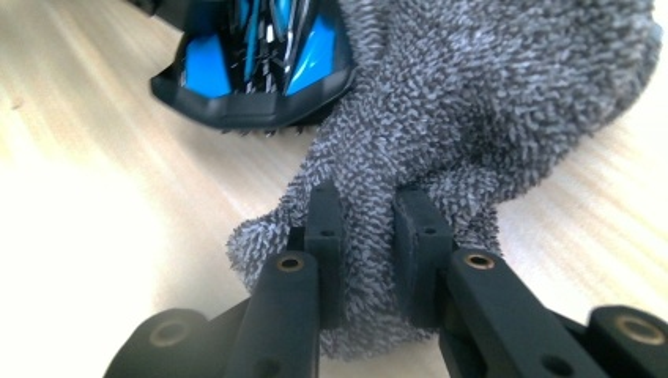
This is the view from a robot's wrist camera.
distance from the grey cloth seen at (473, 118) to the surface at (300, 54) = 7 cm
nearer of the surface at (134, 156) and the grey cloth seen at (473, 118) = the grey cloth seen at (473, 118)
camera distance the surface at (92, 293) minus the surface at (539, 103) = 6 cm
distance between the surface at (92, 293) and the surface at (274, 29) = 12 cm
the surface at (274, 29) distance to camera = 12 cm
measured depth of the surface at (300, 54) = 12 cm
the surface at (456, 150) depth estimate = 8 cm
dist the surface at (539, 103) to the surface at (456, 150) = 2 cm
